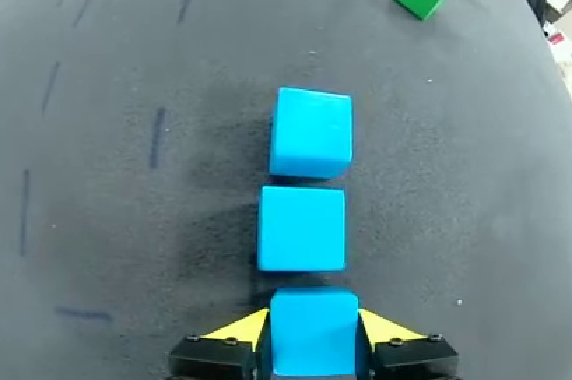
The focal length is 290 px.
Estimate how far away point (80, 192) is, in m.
0.112
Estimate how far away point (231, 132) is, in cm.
13.4
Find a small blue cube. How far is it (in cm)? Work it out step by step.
Pixel: (313, 119)
Opposite edges: (273, 130), (351, 137)
Size in pixels = sqrt((351 - 273)^2 + (137 - 130)^2) = 78 px
Real size: about 3.1 cm
Distance from the camera = focal length * real size / size in pixels = 290 * 3.1 / 78 = 11.5 cm
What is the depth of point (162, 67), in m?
0.132
